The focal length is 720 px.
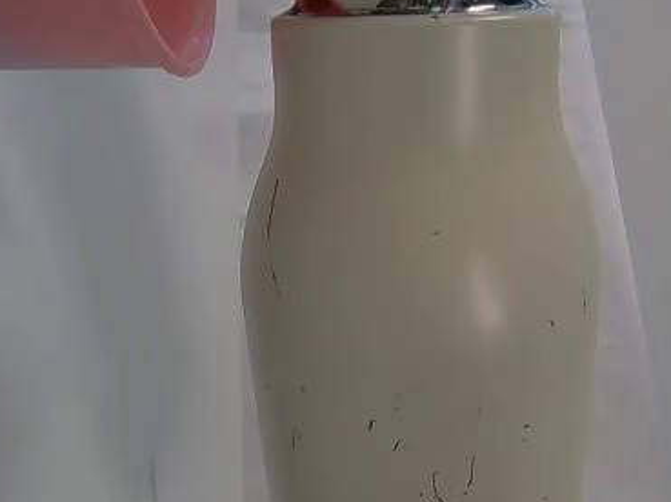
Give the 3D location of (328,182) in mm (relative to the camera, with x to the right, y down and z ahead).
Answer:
(-1, -10, 108)

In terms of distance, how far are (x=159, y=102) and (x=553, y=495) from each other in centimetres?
32.9

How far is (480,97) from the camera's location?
0.334 feet

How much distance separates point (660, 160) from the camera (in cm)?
64.4

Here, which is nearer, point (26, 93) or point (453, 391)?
point (453, 391)

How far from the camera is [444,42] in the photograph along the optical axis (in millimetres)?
99

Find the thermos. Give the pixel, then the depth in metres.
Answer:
(428,361), 0.109 metres

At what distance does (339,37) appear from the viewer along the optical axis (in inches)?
4.07

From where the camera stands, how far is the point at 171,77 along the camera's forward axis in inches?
16.86

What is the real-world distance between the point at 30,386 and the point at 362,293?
15.9 centimetres

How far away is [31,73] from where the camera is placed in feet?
0.847

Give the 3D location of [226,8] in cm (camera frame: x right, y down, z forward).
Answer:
(-8.4, -18.9, 58.8)

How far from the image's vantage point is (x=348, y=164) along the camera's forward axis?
10.7cm

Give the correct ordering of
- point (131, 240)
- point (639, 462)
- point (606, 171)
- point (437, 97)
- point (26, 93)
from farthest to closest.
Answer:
point (606, 171) > point (639, 462) > point (131, 240) > point (26, 93) > point (437, 97)

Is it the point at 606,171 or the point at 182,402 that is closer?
the point at 182,402

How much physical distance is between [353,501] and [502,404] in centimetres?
3.2

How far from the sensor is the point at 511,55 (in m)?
0.102
